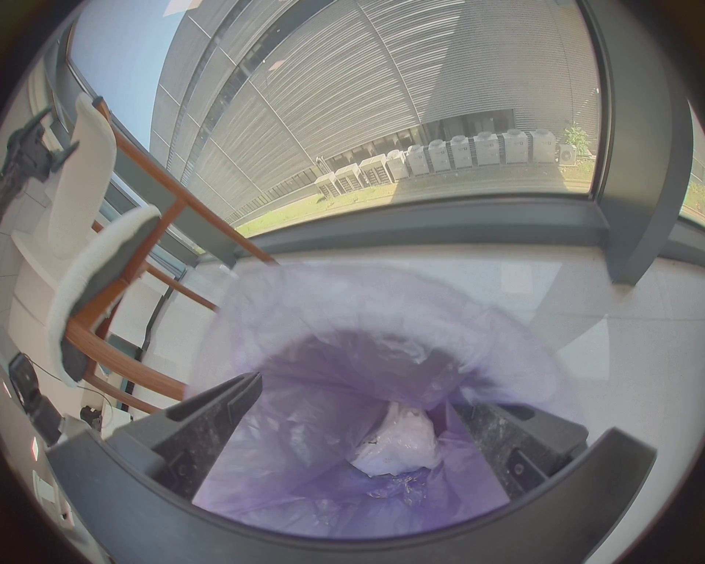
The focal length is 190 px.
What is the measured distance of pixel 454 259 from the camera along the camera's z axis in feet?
1.052

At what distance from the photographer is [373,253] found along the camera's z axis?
1.433ft

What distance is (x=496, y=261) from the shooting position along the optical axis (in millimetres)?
274

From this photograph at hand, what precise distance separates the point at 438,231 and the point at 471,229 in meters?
0.060

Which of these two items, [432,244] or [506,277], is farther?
[432,244]

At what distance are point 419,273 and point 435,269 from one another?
3.1 centimetres

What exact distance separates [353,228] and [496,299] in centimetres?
33.4

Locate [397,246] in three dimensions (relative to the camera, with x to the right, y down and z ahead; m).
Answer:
(0.102, -0.080, 0.407)

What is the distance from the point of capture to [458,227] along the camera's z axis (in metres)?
0.308

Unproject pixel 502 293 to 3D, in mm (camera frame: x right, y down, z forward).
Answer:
(232, 15, 246)

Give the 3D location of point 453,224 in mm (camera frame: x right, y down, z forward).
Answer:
(185, -106, 311)

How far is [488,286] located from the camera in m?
0.263

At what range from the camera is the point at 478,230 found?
291mm

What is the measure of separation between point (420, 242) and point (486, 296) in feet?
0.555

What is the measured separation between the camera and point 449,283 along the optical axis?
0.305 m

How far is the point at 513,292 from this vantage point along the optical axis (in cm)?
23.6

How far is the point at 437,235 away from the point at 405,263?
8.4 cm

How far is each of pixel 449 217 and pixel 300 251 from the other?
465mm

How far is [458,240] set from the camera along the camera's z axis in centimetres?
32.8
